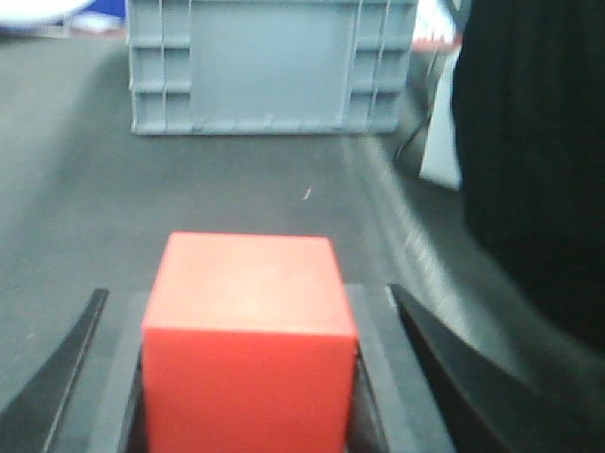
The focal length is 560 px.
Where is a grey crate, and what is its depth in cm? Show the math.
Pixel: (268, 24)
Edges: (127, 25), (413, 25)
Apparent span = 413 - 127 = 286 px
Real span ≈ 38.6 cm
Depth = focal length × real span / apparent span = 560 × 38.6 / 286 = 75.6 cm
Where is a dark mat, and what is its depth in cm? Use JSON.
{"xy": [1, 212], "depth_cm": 62.4}
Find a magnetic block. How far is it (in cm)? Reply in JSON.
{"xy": [248, 344], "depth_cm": 8.9}
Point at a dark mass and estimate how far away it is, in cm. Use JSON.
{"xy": [537, 110], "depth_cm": 35.8}
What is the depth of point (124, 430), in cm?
10.0
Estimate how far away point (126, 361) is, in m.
0.103
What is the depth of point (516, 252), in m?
0.405
